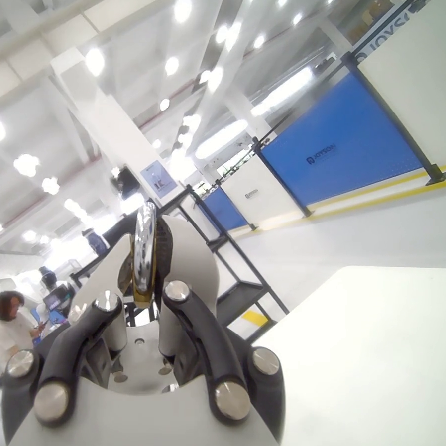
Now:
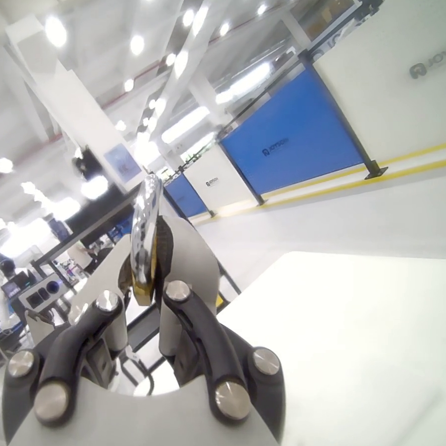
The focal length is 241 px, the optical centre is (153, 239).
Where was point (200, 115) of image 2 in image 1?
[238, 128]
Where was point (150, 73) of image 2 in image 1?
[185, 92]
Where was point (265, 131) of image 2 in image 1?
[308, 139]
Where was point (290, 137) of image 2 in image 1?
[336, 144]
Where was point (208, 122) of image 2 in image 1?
[246, 135]
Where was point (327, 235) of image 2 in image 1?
[386, 248]
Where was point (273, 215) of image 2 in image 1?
[321, 227]
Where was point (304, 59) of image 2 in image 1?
[348, 62]
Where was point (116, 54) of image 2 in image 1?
[151, 76]
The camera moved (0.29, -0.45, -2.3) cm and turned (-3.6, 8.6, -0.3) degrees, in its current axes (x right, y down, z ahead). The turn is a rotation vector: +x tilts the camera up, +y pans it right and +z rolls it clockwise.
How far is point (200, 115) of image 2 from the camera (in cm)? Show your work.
In image 1: (238, 128)
Lens distortion: small
With the camera's turn undone = (238, 128) rotated by (3.6, -8.6, 0.3) degrees = (202, 114)
Disparity in x = 202 - 200 = 2 px, too small to triangulate
Estimated depth ≈ 616.4 cm
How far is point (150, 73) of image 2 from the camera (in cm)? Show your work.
In image 1: (185, 92)
Lens distortion: small
With the camera's turn undone = (185, 92) rotated by (3.6, -8.6, 0.3) degrees = (150, 72)
Disparity in y = 72 - 73 = -1 px, too small to triangulate
Estimated depth ≈ 524.7 cm
